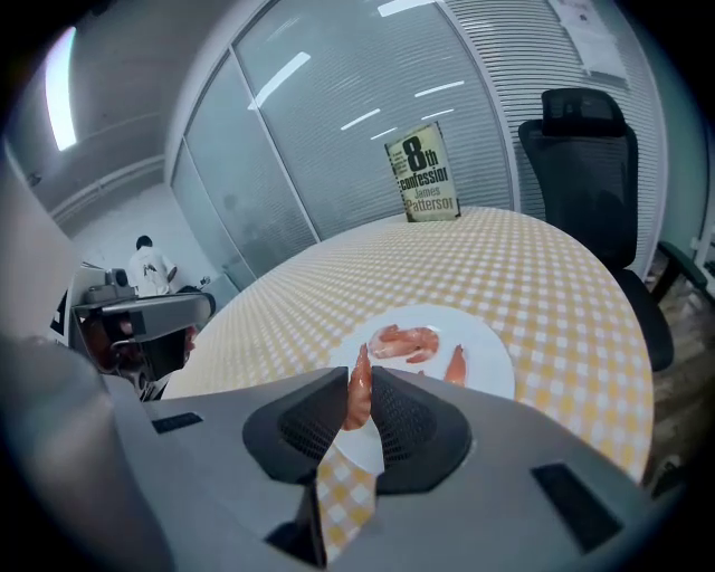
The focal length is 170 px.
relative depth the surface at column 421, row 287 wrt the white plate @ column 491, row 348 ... 112 mm
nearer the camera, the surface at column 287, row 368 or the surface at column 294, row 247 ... the surface at column 287, row 368
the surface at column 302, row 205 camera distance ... 940 mm
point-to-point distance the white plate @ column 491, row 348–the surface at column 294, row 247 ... 1255 mm
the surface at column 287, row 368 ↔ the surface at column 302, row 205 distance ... 990 mm
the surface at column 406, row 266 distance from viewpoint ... 283 mm
